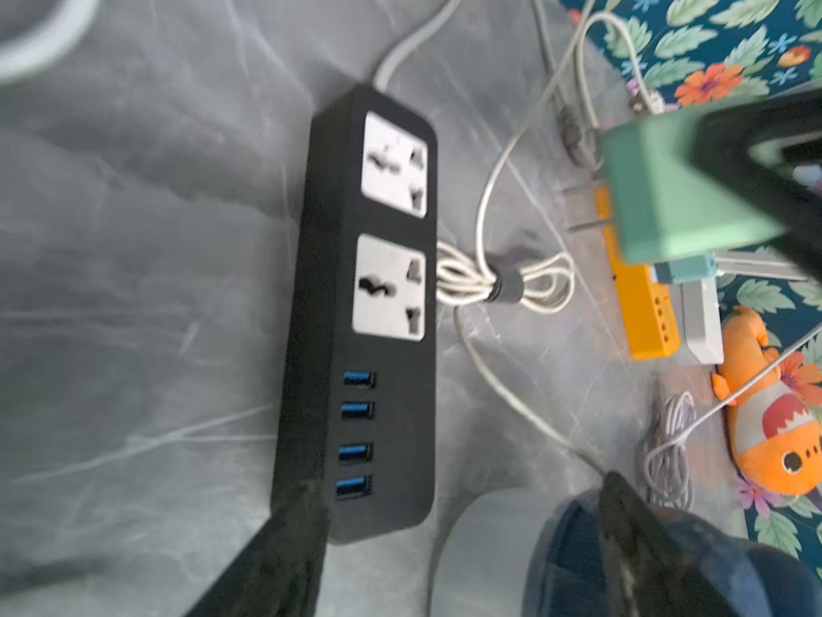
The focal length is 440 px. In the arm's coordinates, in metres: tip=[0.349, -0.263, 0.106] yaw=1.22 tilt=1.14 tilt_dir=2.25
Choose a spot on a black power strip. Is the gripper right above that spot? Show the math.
Black power strip: pixel (362, 221)
Where the gripper would land: (278, 482)
Gap right in the picture ≈ 0.001 m
Gap up in the picture ≈ 0.081 m
Picture right, in the arm's axes = (cos(yaw), sin(yaw)) = (cos(1.22), sin(1.22)) = (0.344, 0.939)
Picture up, in the arm's axes = (-sin(yaw), cos(yaw)) = (-0.939, 0.344)
Move = gap right × picture right + gap up × picture up = 0.001 × (0.344, 0.939) + 0.081 × (-0.939, 0.344) = (-0.076, 0.029) m
Target = tip + move = (0.349, -0.263) + (-0.076, 0.029) = (0.273, -0.234) m
Length of the move = √((-0.076)² + 0.029²) = 0.081 m
Lined up (within 0.02 m)? 0.081 ≥ 0.02, so no
